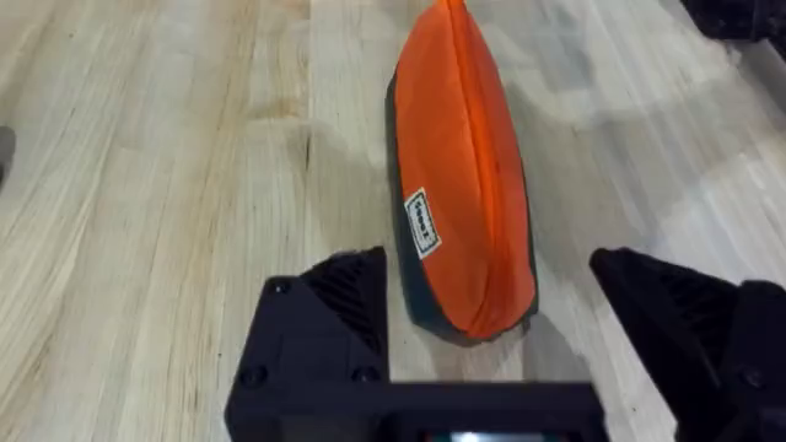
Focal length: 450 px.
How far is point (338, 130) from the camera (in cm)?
33.9
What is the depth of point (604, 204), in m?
0.324
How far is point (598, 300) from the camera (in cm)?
28.6
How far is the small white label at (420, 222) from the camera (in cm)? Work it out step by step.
True size ≈ 3.3 cm
Opposite edges: (412, 196), (431, 252)
Size in the image = √((431 − 412)² + (252 − 196)²) = 59 px
Depth = focal length × true size ÷ size in the image = 450 × 3.3 ÷ 59 = 25.2 cm
